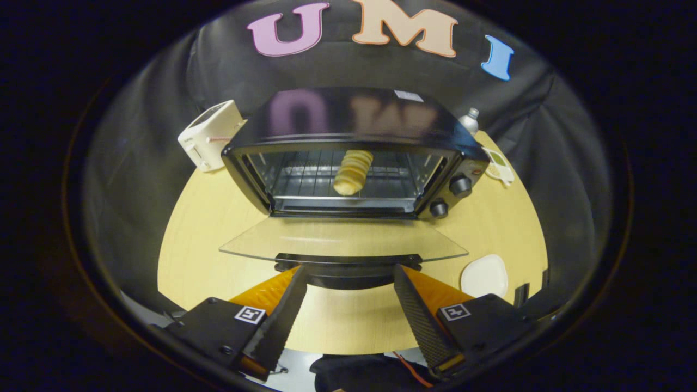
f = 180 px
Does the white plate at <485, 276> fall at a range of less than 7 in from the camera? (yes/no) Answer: no
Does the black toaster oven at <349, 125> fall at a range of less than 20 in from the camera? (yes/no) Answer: yes
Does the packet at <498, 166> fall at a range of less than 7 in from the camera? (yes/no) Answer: no
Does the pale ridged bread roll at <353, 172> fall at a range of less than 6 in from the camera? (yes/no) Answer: no
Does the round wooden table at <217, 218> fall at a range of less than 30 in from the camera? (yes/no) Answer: yes
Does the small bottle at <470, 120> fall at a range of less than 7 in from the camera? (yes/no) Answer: no
